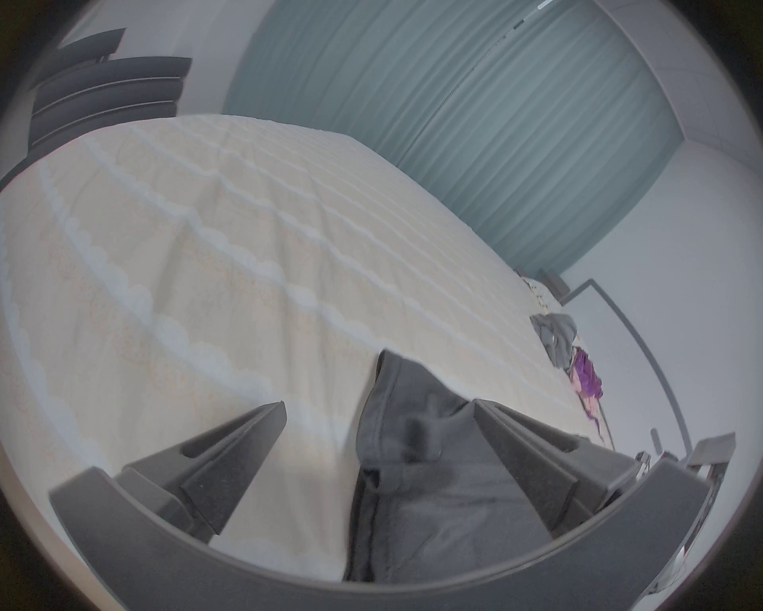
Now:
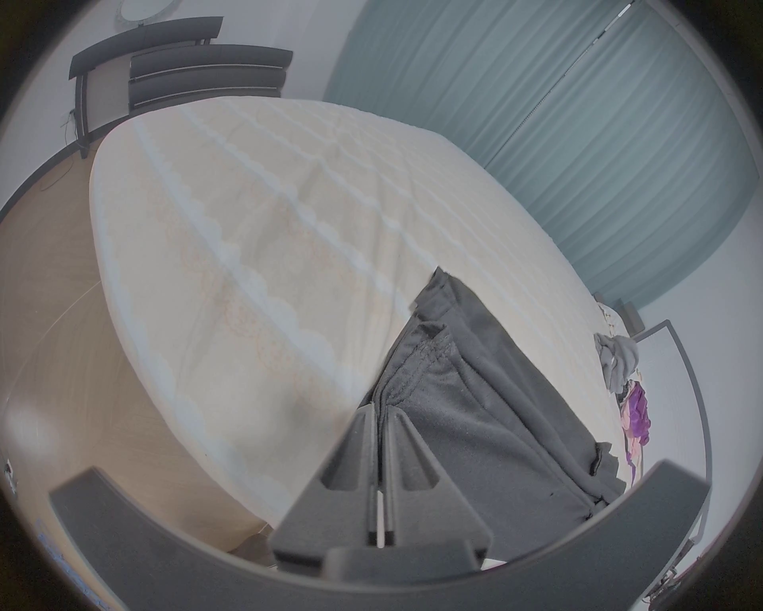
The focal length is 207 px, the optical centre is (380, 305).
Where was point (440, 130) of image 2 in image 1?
[347, 131]
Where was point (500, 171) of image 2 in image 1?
[412, 167]
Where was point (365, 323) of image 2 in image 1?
[310, 495]
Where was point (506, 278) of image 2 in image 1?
[449, 307]
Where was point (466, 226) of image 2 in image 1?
[395, 254]
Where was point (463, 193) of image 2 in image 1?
[383, 207]
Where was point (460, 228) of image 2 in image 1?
[390, 261]
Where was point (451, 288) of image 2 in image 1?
[401, 379]
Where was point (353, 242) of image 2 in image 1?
[252, 363]
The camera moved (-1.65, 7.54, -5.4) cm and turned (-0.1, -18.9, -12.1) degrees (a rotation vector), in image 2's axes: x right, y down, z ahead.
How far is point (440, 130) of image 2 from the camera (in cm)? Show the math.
Match in image 1: (347, 131)
Lens distortion: too large to triangulate
Estimated depth: about 122.7 cm
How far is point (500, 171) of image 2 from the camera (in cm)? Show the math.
Match in image 1: (412, 167)
Lens distortion: too large to triangulate
Estimated depth: about 118.2 cm
